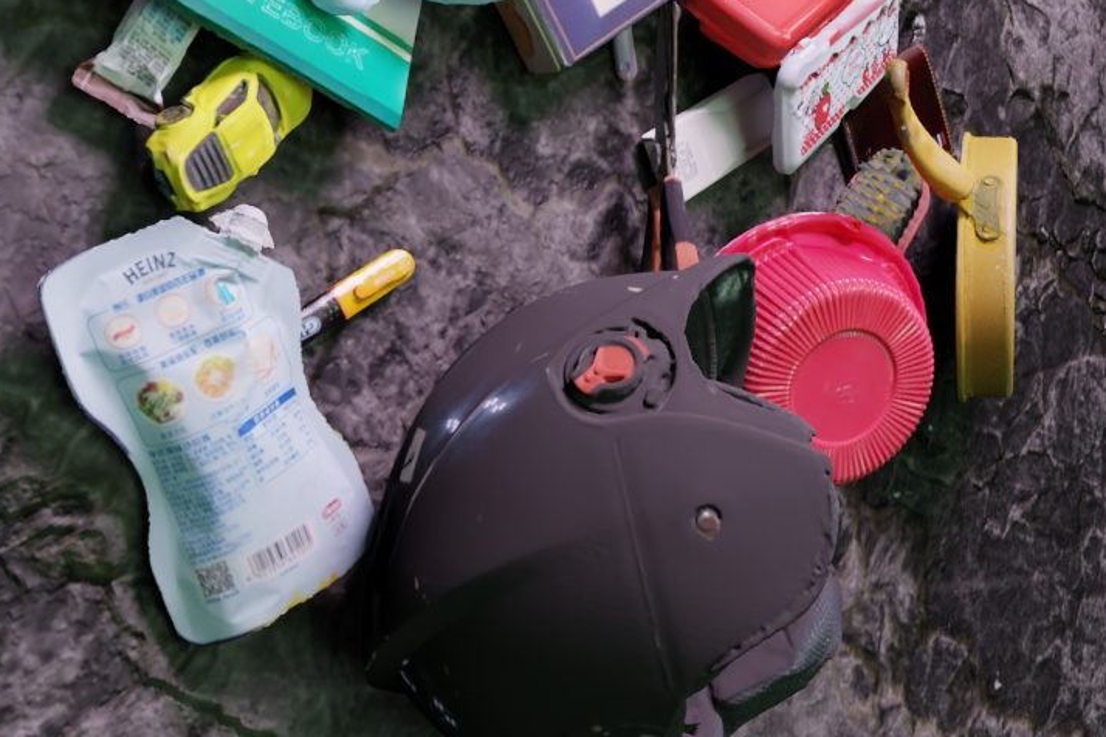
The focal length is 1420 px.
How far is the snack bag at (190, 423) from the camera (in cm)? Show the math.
Edge pixels: (140, 228), (284, 613)
Real size parallel to the image plane ≈ 18.7 cm
Apparent size = sqrt((284 - 140)^2 + (613 - 228)^2) = 411 px
Depth = focal length * real size / apparent size = 1420 * 18.7 / 411 = 64.6 cm
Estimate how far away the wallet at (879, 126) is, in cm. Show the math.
Edge pixels: (833, 140), (943, 108)
Real size parallel to the image plane ≈ 8.7 cm
Apparent size = sqrt((943 - 833)^2 + (140 - 108)^2) = 115 px
Depth = focal length * real size / apparent size = 1420 * 8.7 / 115 = 107.4 cm
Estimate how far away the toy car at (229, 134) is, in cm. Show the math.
Edge pixels: (171, 201), (308, 86)
Real size parallel to the image plane ≈ 8.4 cm
Apparent size = sqrt((308 - 171)^2 + (201 - 86)^2) = 179 px
Depth = focal length * real size / apparent size = 1420 * 8.4 / 179 = 66.6 cm
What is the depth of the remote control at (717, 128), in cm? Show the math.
Edge pixels: (675, 161), (774, 106)
Real size parallel to the image plane ≈ 7.3 cm
Apparent size = sqrt((774 - 675)^2 + (161 - 106)^2) = 113 px
Depth = focal length * real size / apparent size = 1420 * 7.3 / 113 = 91.7 cm
